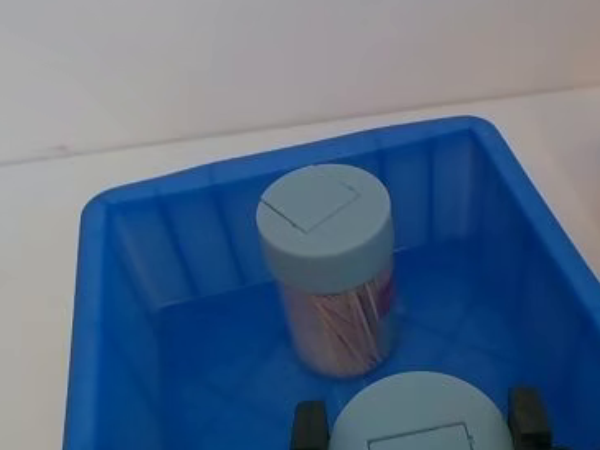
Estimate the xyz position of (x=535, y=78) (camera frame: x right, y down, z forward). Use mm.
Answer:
(152, -96, 401)

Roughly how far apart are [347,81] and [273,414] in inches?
8.32

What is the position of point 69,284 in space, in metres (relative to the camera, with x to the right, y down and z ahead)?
(-0.111, 0.029, 0.335)

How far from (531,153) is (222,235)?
7.65 inches

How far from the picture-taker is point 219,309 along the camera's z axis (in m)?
0.30

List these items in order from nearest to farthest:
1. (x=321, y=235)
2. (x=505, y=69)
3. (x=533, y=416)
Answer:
(x=533, y=416), (x=321, y=235), (x=505, y=69)

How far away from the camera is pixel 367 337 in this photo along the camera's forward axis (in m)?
0.25

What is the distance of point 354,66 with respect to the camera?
38.5cm

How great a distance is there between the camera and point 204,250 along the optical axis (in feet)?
0.94

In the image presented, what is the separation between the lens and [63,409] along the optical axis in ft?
0.94

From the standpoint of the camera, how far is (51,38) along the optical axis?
1.179 ft

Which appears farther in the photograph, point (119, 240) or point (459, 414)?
point (119, 240)

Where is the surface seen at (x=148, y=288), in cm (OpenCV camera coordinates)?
(-6.3, 2.7, 28.7)

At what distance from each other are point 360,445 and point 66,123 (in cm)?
29.7

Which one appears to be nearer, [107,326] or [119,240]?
[107,326]

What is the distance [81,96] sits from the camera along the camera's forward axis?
386 millimetres

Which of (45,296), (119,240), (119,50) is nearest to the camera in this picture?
(119,240)

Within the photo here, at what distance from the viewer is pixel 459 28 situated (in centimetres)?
37.2

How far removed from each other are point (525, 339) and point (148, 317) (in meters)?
0.16

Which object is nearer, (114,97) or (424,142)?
(424,142)

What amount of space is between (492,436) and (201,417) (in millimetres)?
134

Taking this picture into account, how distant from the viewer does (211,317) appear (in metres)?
0.29

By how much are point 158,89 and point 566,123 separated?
24.6 centimetres
